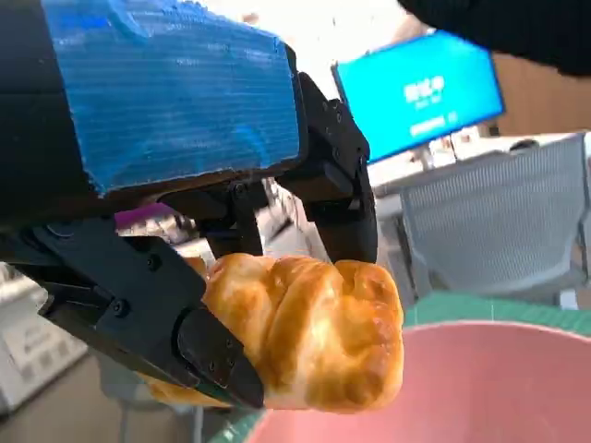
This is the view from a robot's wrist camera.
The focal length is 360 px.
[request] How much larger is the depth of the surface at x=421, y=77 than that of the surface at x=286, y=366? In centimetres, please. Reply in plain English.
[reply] Just about 113.6 centimetres.
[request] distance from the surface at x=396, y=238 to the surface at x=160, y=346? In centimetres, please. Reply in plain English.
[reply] My estimate is 102.6 centimetres.
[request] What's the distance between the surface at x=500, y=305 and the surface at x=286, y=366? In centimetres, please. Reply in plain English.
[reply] ~39.7 centimetres
